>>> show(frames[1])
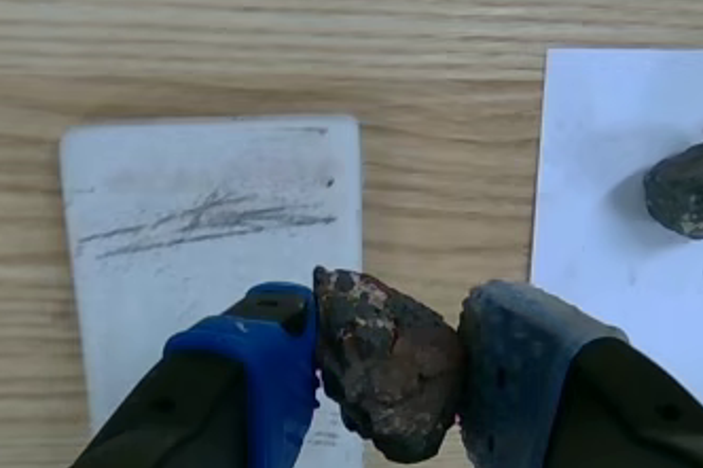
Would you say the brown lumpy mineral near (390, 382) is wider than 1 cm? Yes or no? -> Yes.
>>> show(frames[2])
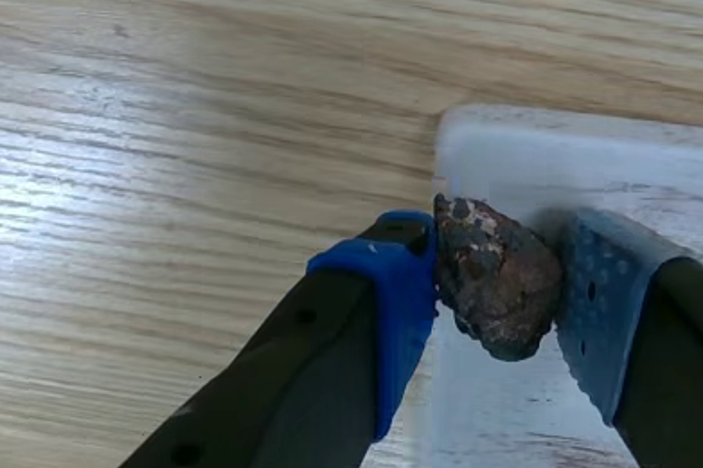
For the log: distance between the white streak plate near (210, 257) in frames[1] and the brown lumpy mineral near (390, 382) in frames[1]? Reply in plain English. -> The distance is about 6.2 cm.
